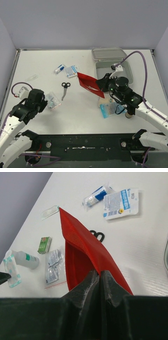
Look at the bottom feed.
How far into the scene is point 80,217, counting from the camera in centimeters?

51.8 cm

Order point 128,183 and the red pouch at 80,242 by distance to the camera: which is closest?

The red pouch at 80,242

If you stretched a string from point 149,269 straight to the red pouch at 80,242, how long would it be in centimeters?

22.9 cm

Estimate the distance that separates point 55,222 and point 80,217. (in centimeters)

11.7 cm

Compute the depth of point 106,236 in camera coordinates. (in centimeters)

43.0 cm

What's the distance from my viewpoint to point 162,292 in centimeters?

30.0 cm

